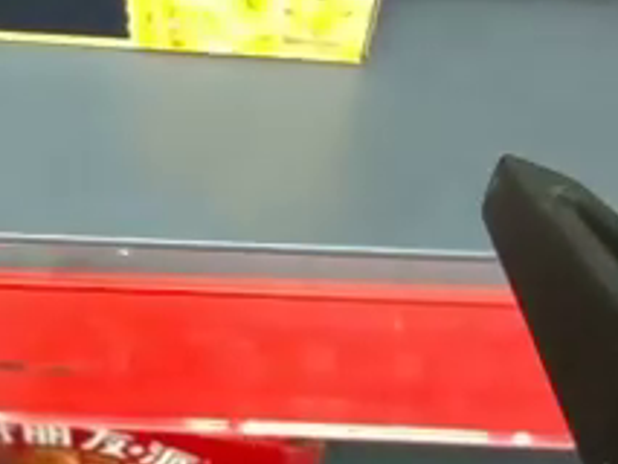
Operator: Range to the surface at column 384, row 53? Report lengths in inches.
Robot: 11.5
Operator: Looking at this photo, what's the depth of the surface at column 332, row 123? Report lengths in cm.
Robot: 26.5
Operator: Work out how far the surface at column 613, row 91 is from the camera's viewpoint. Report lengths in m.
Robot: 0.299
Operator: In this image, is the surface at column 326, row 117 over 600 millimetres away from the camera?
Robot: No.
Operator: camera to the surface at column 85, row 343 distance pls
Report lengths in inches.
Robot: 8.5
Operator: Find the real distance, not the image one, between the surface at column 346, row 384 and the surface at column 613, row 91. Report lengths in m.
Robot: 0.125
